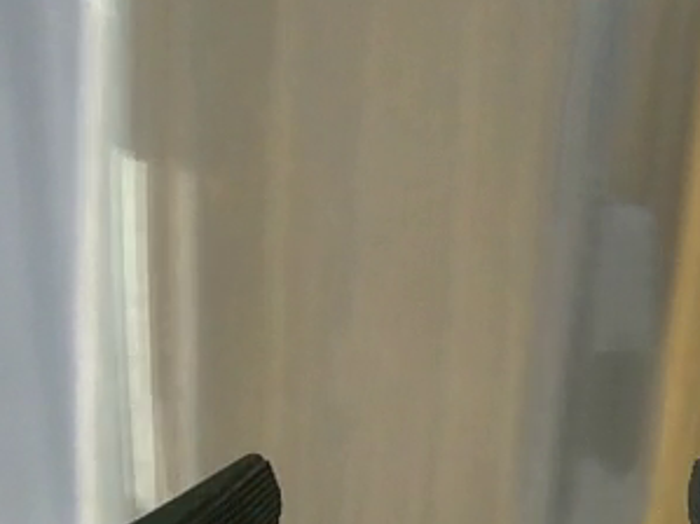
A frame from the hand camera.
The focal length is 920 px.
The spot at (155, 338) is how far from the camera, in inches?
16.6 inches
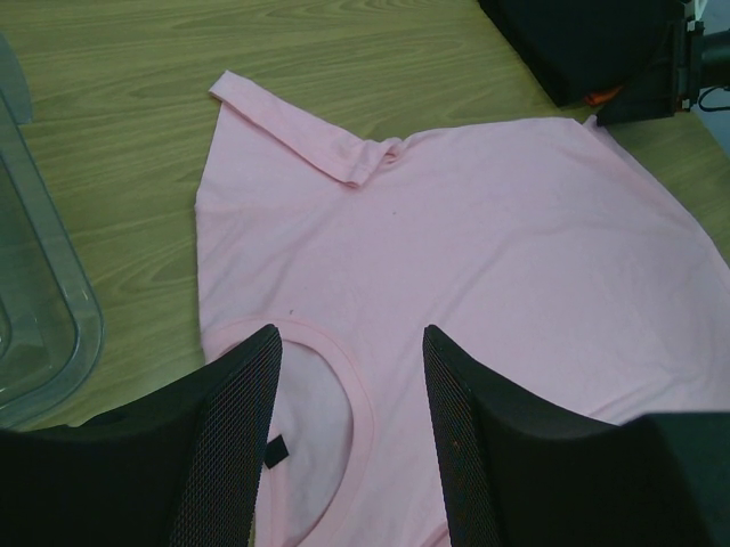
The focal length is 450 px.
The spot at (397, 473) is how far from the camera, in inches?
13.6 inches
